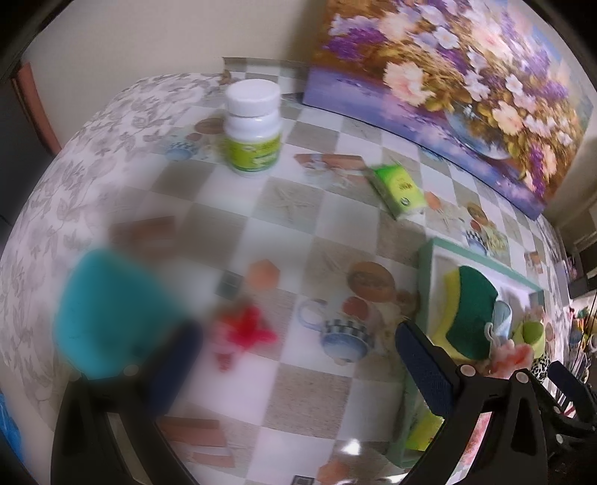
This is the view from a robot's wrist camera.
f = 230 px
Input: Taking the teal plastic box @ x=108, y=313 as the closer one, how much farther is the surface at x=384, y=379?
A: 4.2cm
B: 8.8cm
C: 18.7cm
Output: B
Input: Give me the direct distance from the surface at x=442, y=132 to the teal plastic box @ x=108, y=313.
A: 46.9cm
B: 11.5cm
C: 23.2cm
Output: A
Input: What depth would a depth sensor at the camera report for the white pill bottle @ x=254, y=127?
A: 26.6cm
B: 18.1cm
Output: B
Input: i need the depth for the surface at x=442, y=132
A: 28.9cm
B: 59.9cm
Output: A
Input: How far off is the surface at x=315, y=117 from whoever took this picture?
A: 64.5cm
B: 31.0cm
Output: B
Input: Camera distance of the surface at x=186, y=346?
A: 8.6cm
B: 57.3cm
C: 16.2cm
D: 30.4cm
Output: A
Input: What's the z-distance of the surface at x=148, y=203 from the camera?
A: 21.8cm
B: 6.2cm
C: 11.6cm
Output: A
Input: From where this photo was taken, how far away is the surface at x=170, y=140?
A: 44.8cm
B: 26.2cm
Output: B
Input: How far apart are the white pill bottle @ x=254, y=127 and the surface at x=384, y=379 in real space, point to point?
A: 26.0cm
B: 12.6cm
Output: A
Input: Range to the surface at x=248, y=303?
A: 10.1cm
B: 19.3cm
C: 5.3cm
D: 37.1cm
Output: B
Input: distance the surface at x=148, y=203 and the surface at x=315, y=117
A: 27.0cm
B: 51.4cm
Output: A
